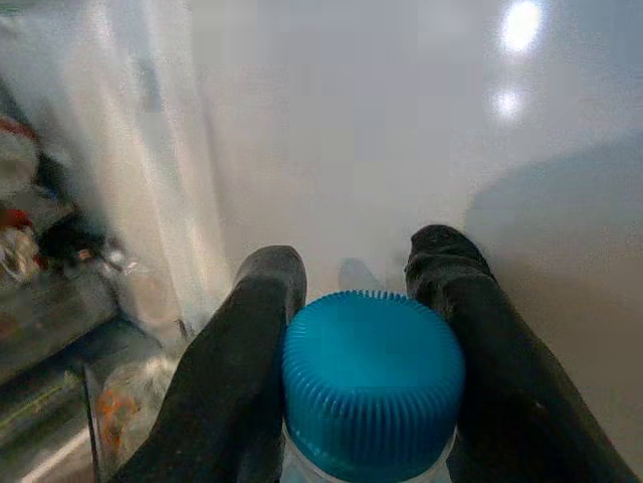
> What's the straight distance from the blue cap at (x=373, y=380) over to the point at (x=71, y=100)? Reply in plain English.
Straight-line distance, the blue cap at (x=373, y=380) to the point at (x=71, y=100): 17.2 inches.
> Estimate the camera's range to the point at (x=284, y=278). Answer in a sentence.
The depth of the point at (x=284, y=278) is 3.1 inches.
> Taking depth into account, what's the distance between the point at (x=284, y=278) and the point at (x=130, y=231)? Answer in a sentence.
The point at (x=284, y=278) and the point at (x=130, y=231) are 16.0 inches apart.
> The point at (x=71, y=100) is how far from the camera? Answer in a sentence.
In this image, the depth of the point at (x=71, y=100) is roughly 15.3 inches.
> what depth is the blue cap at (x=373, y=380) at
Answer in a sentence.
The estimated depth of the blue cap at (x=373, y=380) from the camera is 2.3 inches.
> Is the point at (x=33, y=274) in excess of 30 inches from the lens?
Nope.
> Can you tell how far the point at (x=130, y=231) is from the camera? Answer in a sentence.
The point at (x=130, y=231) sits 17.2 inches from the camera.
